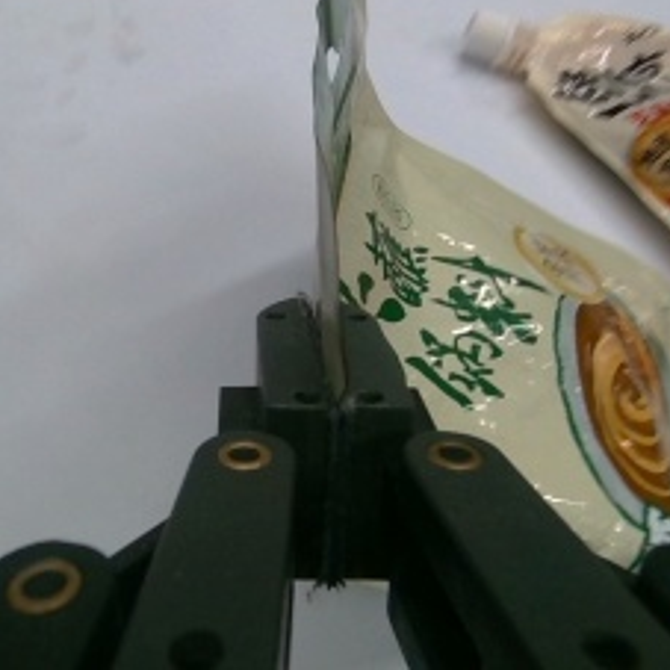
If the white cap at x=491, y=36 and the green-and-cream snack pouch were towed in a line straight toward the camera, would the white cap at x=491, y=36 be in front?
no

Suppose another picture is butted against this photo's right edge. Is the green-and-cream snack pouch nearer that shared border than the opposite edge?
yes

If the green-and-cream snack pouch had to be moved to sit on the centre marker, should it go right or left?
left

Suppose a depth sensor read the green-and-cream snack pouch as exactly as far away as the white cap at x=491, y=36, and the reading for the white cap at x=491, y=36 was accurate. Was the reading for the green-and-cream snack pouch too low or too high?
too high

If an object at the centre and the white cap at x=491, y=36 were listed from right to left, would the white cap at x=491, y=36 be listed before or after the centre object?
before

